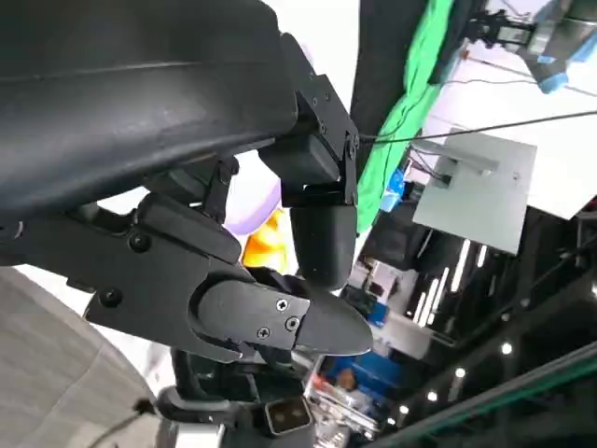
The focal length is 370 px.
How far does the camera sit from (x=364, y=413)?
4.703 m

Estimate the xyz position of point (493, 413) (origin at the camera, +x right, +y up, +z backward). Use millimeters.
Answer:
(1723, -1712, -3285)

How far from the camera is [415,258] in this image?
2.140 metres

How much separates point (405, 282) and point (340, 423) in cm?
207.7

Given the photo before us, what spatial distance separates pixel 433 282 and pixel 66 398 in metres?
4.728

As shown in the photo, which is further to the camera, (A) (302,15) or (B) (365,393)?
(B) (365,393)

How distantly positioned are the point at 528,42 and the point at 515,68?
864 mm

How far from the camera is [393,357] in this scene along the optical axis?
486.7 cm

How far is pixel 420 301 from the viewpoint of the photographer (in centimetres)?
511.6

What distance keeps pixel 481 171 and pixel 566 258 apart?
105.43 inches

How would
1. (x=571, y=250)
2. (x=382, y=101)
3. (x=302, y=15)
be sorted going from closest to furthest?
(x=302, y=15) < (x=382, y=101) < (x=571, y=250)

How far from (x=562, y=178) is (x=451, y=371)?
304.8cm

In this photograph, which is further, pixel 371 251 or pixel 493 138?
pixel 371 251

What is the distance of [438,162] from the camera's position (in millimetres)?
1369

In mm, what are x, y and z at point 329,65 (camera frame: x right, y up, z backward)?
(37, 224, -513)

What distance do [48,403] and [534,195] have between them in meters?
2.361

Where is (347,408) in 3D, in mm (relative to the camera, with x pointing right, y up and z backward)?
(553, -2297, -4574)

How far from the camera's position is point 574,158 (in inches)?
67.37

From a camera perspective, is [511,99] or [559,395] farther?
[559,395]

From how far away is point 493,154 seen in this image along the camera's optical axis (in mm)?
1348

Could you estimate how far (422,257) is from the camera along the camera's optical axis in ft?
6.951

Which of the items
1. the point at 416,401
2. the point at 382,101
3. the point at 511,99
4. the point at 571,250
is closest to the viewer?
the point at 382,101

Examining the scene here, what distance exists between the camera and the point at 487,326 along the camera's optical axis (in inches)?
155.90
